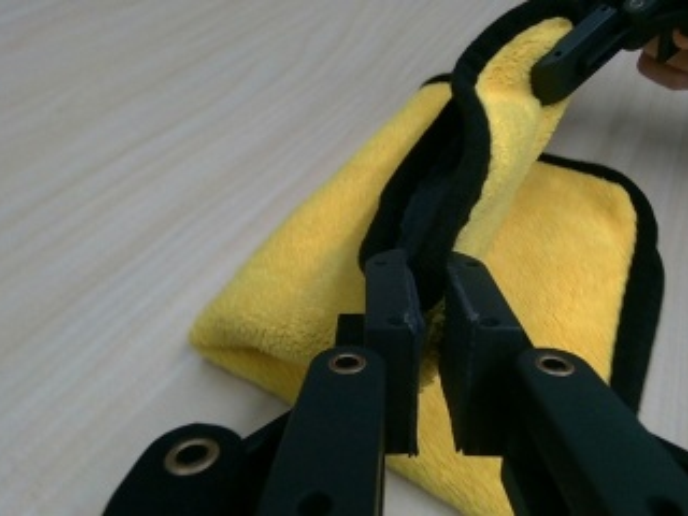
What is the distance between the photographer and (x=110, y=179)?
238 mm

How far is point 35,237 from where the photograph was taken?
0.213 meters

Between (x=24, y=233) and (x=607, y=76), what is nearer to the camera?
(x=24, y=233)

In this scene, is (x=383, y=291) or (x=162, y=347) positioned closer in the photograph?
(x=383, y=291)

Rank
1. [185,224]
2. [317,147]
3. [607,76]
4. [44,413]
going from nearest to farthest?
[44,413], [185,224], [317,147], [607,76]

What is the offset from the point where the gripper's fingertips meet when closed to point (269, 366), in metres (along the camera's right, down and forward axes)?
(-0.045, 0.032, 0.061)

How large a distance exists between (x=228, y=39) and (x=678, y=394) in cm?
33.6

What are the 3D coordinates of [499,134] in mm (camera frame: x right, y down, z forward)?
(56, -44, 163)

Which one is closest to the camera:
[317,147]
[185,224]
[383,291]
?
[383,291]

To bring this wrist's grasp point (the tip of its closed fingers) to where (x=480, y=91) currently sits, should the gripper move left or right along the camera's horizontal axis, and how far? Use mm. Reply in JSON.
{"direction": "right", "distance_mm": 33}

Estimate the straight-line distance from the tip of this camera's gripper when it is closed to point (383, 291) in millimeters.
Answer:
25

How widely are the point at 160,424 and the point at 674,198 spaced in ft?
0.981

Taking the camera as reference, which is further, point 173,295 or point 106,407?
point 173,295

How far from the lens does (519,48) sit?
0.184 meters

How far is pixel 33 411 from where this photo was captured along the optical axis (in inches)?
6.59

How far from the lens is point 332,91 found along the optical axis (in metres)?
0.302

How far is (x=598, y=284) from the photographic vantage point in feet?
0.708

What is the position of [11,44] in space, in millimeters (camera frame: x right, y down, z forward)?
(-202, -131, 300)

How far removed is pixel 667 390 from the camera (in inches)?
7.49

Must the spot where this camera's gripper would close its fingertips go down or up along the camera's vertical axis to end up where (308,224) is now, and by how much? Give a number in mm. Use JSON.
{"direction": "up", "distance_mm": 22}

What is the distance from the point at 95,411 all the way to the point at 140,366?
20 mm

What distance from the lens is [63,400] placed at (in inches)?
6.71

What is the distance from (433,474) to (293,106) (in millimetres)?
221

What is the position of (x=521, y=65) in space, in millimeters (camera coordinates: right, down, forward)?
(72, -78, 183)

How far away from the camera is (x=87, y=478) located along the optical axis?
0.156 meters

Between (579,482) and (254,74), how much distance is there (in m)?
0.306

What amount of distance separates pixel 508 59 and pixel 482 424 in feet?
0.518
